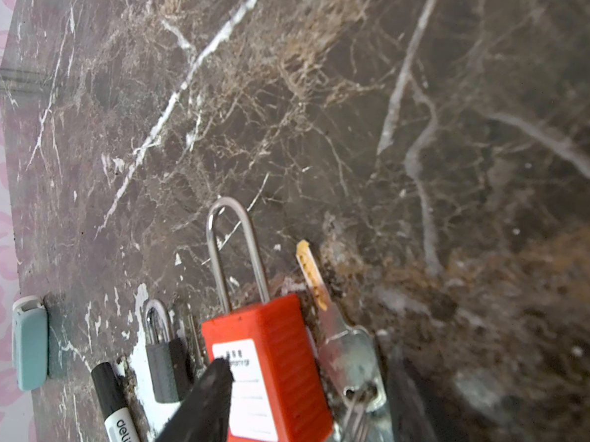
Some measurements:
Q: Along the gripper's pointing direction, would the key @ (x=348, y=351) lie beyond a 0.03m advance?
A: No
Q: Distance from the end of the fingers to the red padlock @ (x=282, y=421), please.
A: 0.022m
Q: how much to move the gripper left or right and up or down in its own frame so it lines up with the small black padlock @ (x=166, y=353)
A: 0.073m to the left, 0.065m down
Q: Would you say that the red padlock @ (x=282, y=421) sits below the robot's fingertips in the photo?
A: Yes
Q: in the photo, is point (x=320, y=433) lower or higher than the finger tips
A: Lower
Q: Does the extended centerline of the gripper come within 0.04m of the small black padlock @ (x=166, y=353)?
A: No
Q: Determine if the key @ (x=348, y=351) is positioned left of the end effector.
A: No
